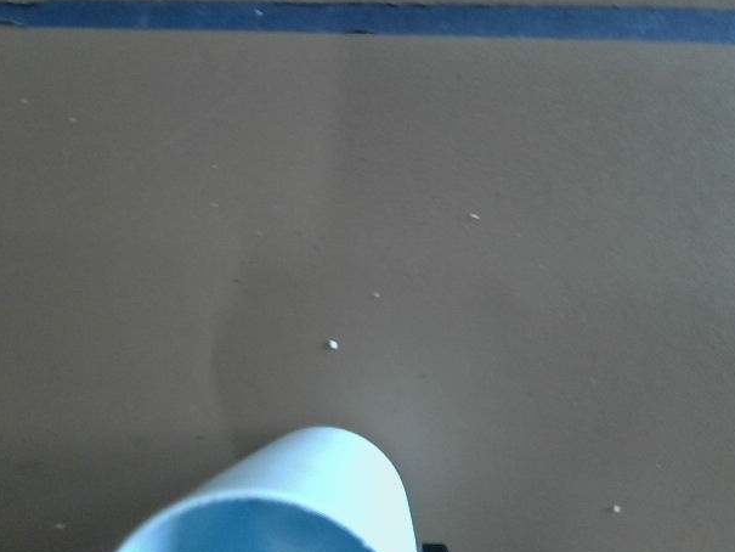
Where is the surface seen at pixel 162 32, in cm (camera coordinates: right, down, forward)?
(-7.1, -8.4, 19.3)

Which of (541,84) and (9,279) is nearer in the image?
(541,84)

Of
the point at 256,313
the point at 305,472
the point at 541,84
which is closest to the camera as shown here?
the point at 305,472

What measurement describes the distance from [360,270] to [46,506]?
15.6 cm

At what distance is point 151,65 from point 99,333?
0.099 metres

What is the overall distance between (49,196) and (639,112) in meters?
0.205

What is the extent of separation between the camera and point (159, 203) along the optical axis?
200 mm

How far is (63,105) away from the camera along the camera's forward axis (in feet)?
0.659

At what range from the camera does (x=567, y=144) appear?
7.06 inches

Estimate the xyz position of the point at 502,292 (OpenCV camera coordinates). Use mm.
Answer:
(45, 5, 187)

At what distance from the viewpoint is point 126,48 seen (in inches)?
7.70

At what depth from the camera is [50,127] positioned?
0.665 ft

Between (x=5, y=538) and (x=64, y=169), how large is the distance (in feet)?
0.489

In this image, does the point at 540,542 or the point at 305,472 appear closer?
the point at 305,472

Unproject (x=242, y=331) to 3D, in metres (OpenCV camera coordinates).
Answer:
(-0.045, 0.020, 0.201)

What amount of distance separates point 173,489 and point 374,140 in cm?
14.8

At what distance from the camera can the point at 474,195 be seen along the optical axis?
18.5 centimetres

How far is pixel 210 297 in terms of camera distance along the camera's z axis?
20.1 cm

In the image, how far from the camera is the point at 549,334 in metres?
0.186

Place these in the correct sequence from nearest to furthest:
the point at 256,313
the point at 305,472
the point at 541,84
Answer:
the point at 305,472 → the point at 541,84 → the point at 256,313

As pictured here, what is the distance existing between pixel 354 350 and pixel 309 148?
7.1 cm

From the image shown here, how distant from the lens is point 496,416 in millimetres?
191
